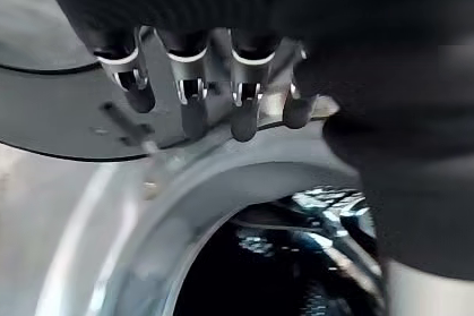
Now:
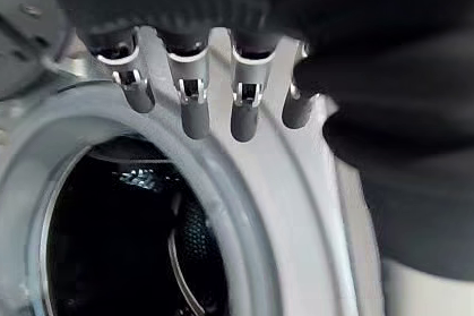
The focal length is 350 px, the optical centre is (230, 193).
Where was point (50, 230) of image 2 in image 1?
[176, 305]
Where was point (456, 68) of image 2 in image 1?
on the gripper
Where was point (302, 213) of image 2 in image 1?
out of view
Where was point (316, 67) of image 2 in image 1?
on the gripper
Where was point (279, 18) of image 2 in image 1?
on the gripper
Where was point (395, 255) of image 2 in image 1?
on the gripper
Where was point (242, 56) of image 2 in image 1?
on the gripper
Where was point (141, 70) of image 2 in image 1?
on the gripper
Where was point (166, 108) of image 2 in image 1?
hidden
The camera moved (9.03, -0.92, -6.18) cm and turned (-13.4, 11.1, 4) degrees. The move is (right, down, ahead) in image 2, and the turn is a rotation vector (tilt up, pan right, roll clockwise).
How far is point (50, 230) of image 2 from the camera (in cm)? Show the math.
In image 1: (176, 305)
Lens distortion: small
With the camera's turn undone = (176, 305) rotated by (13.4, -11.1, -4) degrees = (113, 228)
Parallax in x = 113 - 50 = 63 px
Pixels from centre = 113 - 230 = -117 px
Depth = (focal length * move right - pixels from centre * move ahead) / parallax = (350 * 9.03 - (-117) * (-6.18)) / 63 = (3160.5 - 723.06) / 63 = 2437.44 / 63 = 38.7 cm
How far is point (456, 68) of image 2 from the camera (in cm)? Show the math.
In image 1: it moves with the camera, so can't triangulate
Depth by eye: about 4.9 cm
